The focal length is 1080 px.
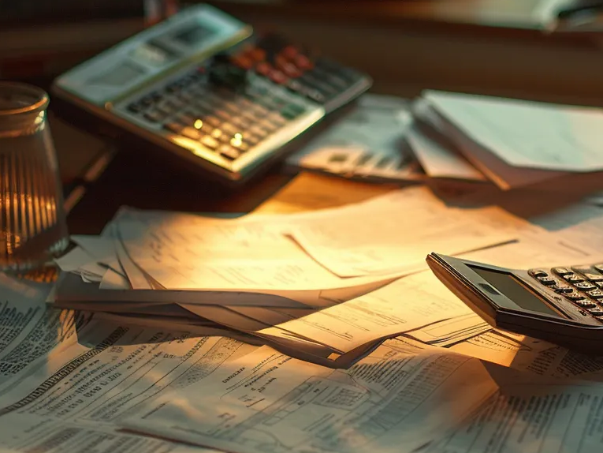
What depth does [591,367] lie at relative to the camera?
720 mm

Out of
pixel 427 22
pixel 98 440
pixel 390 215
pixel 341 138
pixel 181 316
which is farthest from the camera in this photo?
pixel 427 22

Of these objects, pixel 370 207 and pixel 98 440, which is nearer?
pixel 98 440

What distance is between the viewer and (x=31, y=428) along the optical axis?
2.18 feet

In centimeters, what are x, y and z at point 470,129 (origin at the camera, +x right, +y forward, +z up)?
(19, 118, 11)

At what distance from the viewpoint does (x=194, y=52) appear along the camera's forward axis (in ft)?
4.14

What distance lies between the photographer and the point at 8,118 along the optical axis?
91cm

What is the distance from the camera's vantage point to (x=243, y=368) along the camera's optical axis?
2.45ft

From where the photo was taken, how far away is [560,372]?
0.71m

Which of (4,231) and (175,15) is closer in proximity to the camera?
(4,231)

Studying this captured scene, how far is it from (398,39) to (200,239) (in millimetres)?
1022

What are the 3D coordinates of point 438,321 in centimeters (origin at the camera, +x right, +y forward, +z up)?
(10, 80, -7)

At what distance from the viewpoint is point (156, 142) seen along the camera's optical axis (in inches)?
42.7

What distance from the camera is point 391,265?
912 mm

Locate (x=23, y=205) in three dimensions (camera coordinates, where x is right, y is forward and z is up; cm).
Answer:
(-23, 93, 2)

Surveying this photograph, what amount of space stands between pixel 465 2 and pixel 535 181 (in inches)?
31.1

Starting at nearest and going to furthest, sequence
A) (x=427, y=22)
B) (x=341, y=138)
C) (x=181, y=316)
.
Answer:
(x=181, y=316), (x=341, y=138), (x=427, y=22)

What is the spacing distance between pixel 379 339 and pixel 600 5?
3.39 feet

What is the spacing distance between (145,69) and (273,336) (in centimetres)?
50

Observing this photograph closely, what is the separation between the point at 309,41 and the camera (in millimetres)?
1961

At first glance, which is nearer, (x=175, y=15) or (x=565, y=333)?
(x=565, y=333)

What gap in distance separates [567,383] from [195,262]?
0.35 metres

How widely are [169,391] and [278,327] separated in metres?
0.11
